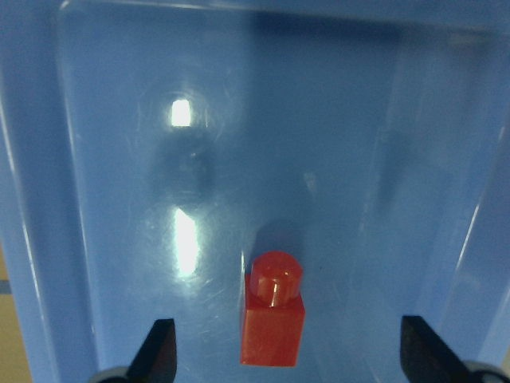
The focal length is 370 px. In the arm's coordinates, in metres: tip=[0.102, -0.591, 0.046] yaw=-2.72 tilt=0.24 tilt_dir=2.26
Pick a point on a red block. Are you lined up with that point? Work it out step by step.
Red block: at (273, 322)
Spot straight below the gripper: (278, 288)
Error right in the picture ≈ -0.003 m
Error up in the picture ≈ -0.017 m
Picture right, in the arm's axes = (cos(yaw), sin(yaw)) = (cos(-2.72), sin(-2.72)) = (-0.912, -0.409)
Picture up, in the arm's axes = (-sin(yaw), cos(yaw)) = (0.409, -0.912)
Move = error right × picture right + error up × picture up = -0.003 × (-0.912, -0.409) + (-0.017) × (0.409, -0.912) = (-0.004, 0.017) m
New position = tip + move = (0.102, -0.591) + (-0.004, 0.017) = (0.098, -0.574) m
Length of the move = √((-0.004)² + 0.017²) = 0.017 m
Lined up (within 0.02 m)? 0.017 < 0.02, so yes
